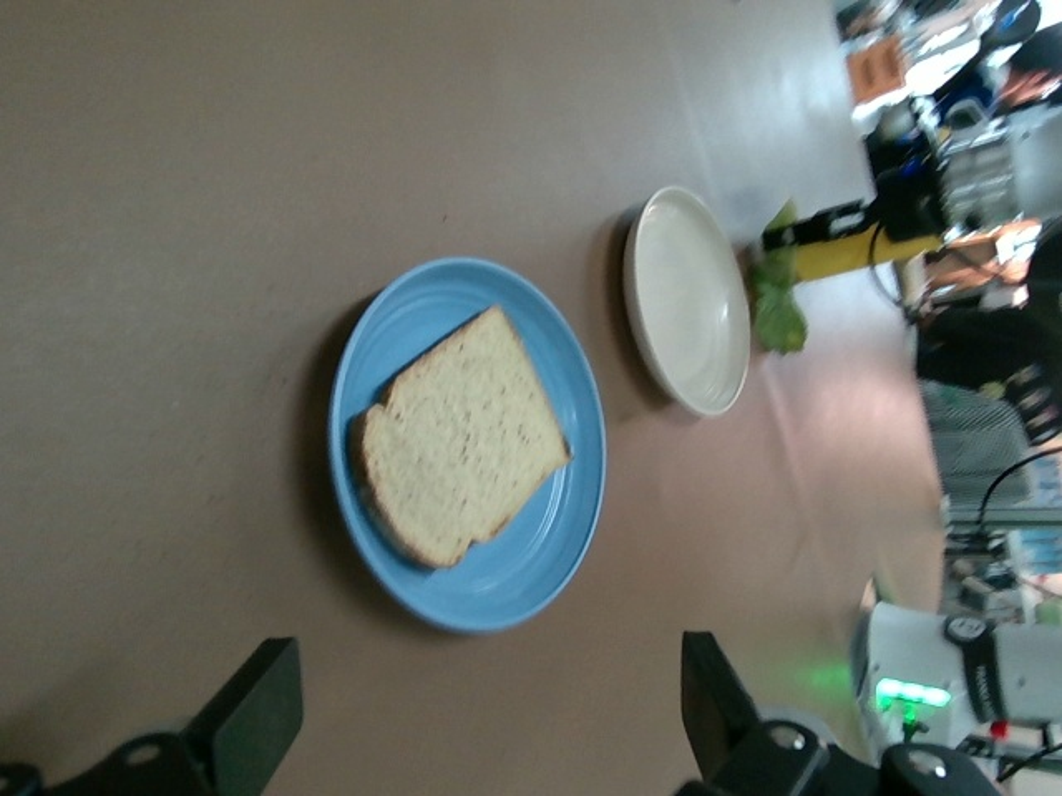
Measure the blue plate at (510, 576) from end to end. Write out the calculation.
Real span ≈ 19.3 cm
Opposite edges: (467, 259), (467, 630)
Apparent span = 630 - 259 = 371 px
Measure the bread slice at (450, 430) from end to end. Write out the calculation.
Real span ≈ 10.0 cm
Opposite edges: (405, 369), (514, 516)
Apparent span = √((514 - 405)² + (516 - 369)²) = 183 px
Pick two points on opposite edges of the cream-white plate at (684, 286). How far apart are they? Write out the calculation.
Real span ≈ 19.4 cm
Opposite edges: (661, 191), (712, 415)
Apparent span = √((712 - 661)² + (415 - 191)²) = 230 px
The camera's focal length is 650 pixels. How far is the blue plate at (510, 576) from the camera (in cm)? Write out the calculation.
Depth = focal length × real span / apparent span = 650 × 19.3 / 371 = 33.8 cm
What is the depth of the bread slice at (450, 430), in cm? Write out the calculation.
Depth = focal length × real span / apparent span = 650 × 10.0 / 183 = 35.5 cm
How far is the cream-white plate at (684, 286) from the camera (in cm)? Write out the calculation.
Depth = focal length × real span / apparent span = 650 × 19.4 / 230 = 54.8 cm
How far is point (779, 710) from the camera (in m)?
0.63
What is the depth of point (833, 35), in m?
1.18
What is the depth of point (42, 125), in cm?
23.1
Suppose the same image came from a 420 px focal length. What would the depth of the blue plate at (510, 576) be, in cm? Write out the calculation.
Depth = focal length × real span / apparent span = 420 × 19.3 / 371 = 21.8 cm
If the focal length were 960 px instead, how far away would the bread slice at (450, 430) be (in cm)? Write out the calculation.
Depth = focal length × real span / apparent span = 960 × 10.0 / 183 = 52.5 cm
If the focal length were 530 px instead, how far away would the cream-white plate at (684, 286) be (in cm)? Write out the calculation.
Depth = focal length × real span / apparent span = 530 × 19.4 / 230 = 44.7 cm
